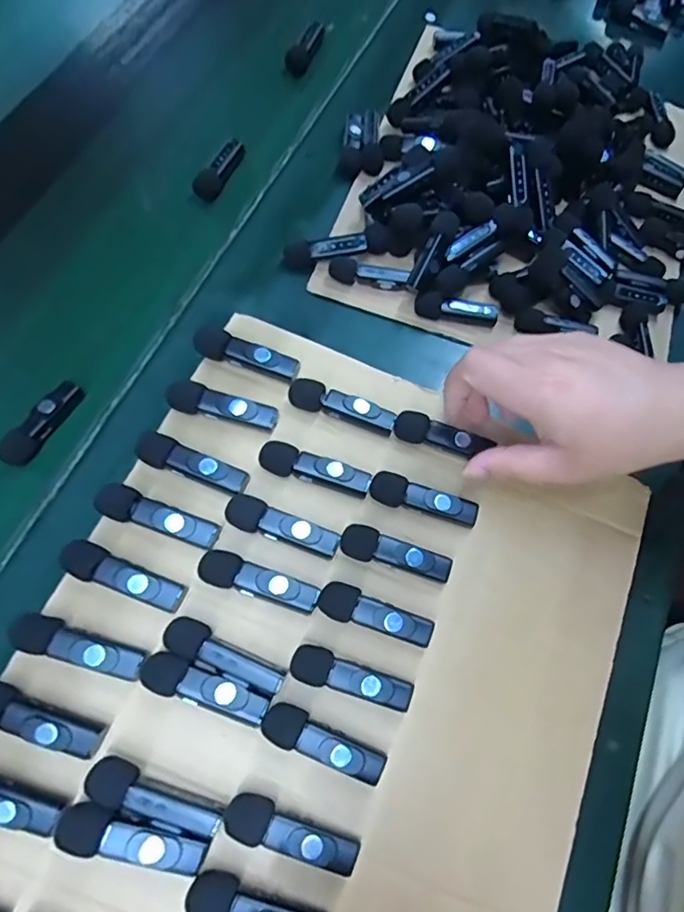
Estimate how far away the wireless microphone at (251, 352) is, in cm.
35.1
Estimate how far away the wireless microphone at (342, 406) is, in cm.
34.9
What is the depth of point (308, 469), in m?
0.323
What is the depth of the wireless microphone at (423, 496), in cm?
33.3
